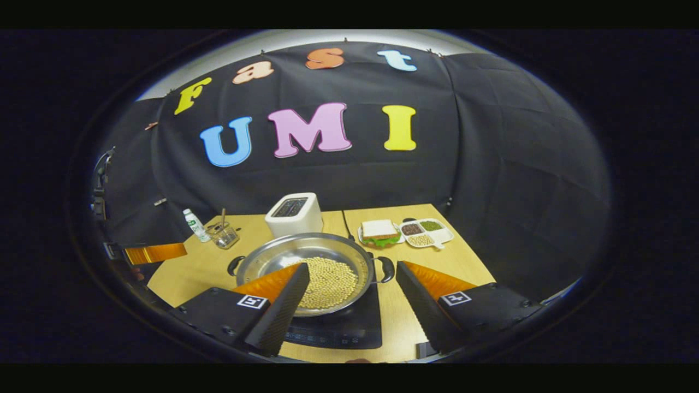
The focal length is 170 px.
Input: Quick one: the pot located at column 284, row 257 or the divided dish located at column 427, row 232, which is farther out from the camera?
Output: The divided dish
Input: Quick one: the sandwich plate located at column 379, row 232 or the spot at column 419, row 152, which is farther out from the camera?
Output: The spot at column 419, row 152
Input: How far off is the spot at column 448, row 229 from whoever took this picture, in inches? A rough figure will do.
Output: Around 18 in
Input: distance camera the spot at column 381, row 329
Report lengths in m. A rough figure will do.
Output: Around 0.20 m
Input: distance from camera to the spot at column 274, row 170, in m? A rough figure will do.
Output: Around 0.66 m
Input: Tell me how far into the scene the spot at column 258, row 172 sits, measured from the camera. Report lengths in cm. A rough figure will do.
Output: Around 65 cm
